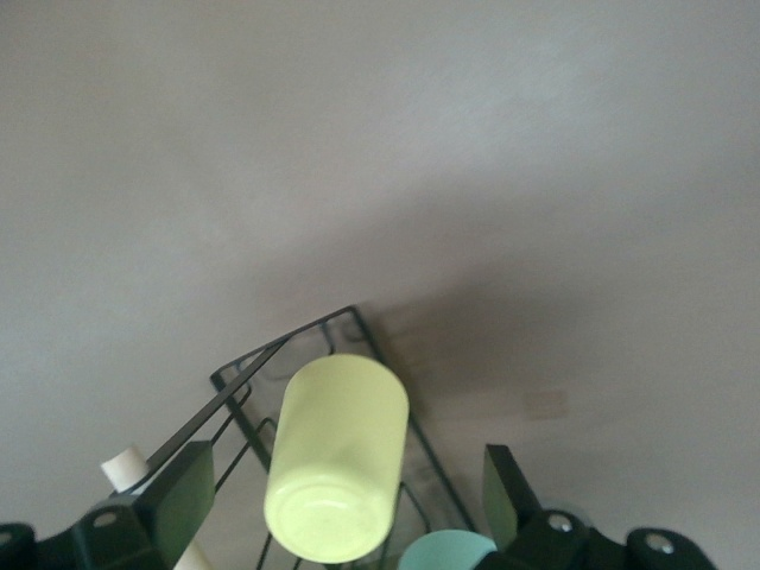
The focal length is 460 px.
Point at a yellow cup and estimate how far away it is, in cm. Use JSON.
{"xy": [341, 430], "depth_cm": 19.0}
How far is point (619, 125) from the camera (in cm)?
28.3
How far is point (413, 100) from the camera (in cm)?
29.8
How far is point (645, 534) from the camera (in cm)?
9.9
